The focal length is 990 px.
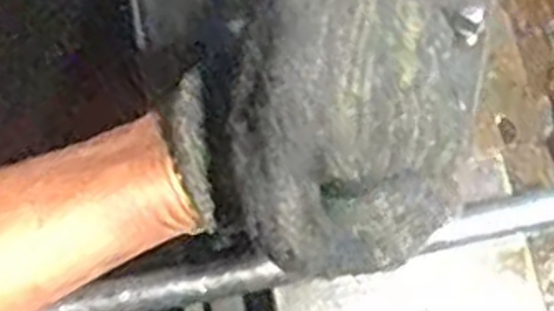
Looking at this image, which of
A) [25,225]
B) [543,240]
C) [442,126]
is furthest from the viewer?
[543,240]

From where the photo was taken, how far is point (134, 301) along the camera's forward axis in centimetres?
50.8

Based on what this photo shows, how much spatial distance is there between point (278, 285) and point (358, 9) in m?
0.206

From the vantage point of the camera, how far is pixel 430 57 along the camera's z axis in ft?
1.131

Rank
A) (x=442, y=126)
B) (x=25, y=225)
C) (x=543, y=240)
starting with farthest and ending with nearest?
(x=543, y=240) → (x=25, y=225) → (x=442, y=126)

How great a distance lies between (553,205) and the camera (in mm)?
510

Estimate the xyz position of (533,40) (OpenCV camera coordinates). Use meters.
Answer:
(0.162, -0.073, 0.616)

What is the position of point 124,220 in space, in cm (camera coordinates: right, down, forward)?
(-5.7, 2.5, 37.7)

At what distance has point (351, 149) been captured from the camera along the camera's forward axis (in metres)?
0.323

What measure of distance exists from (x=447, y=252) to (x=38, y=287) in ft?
0.753

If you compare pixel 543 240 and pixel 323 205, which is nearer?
pixel 323 205

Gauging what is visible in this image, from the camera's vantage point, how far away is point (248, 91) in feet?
1.117

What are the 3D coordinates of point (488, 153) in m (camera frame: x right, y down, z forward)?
(0.115, -0.001, 0.532)

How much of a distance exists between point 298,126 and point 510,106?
310 millimetres

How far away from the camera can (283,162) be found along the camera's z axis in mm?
326

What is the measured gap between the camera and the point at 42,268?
372 mm

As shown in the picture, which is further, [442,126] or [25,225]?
[25,225]

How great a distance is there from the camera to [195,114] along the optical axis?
0.380m

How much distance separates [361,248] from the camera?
0.334 metres

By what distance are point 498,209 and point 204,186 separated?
200 mm

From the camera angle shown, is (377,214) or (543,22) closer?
(377,214)

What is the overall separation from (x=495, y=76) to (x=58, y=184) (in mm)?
313

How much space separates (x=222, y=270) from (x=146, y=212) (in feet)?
0.453
